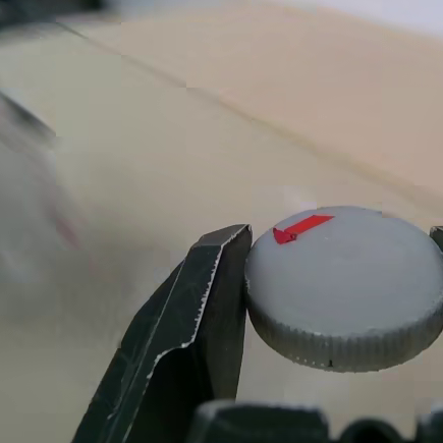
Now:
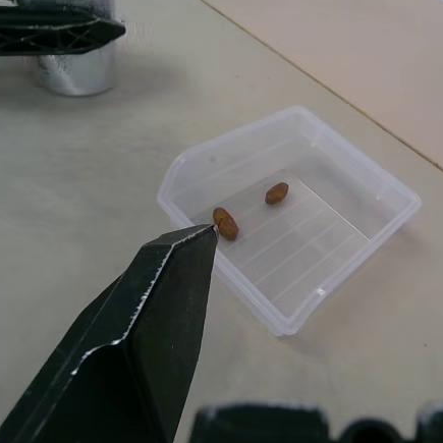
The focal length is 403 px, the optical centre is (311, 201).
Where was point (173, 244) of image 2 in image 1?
on the gripper
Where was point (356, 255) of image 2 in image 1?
hidden
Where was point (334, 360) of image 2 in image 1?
out of view
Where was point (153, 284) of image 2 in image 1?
on the gripper
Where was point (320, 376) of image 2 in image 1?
out of view
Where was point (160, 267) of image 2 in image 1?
on the gripper
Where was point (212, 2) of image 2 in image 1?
[233, 102]
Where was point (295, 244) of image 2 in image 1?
hidden
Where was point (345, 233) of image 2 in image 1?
hidden
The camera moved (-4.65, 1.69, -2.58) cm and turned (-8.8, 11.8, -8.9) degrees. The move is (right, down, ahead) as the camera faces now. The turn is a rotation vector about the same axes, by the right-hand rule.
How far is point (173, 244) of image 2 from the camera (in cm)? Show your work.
Same point in image 1: it moves with the camera, so can't triangulate
Depth ~ 7.8 cm
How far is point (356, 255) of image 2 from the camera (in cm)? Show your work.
Same point in image 1: hidden, so can't triangulate
Depth ~ 23.1 cm
